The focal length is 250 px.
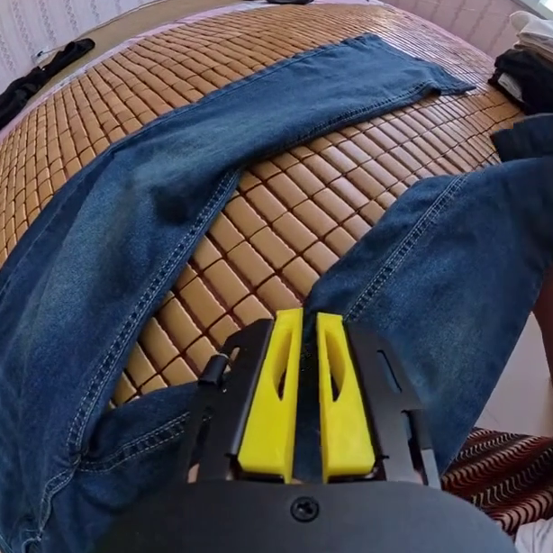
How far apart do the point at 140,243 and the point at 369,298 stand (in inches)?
7.54

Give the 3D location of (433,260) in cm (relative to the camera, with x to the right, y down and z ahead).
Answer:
(13.7, -1.7, 19.6)

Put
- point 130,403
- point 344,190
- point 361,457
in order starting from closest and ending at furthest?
1. point 361,457
2. point 130,403
3. point 344,190

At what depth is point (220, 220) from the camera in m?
0.225

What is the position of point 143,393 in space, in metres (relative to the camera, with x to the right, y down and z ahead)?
(-0.107, 0.086, 0.172)

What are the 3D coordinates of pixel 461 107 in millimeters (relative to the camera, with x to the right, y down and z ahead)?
(311, -320, 322)

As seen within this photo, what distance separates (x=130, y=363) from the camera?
0.181 meters

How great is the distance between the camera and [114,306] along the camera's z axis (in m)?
0.187

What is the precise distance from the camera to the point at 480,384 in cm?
16.0

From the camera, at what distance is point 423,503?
0.114 feet

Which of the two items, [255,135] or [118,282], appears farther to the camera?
[255,135]

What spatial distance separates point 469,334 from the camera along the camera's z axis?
176 millimetres

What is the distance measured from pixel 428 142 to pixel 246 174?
0.239 m

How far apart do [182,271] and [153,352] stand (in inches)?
2.72

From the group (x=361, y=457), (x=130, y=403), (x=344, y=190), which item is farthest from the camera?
(x=344, y=190)

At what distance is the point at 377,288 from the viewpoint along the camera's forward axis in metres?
0.182

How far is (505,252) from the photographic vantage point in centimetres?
19.8

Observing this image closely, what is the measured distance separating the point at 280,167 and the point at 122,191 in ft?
0.540

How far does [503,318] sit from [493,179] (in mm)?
166

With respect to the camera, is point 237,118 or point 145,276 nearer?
point 145,276

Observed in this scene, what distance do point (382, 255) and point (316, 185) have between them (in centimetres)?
9.7

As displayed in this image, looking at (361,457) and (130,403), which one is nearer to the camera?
(361,457)

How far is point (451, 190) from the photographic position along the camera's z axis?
0.219m
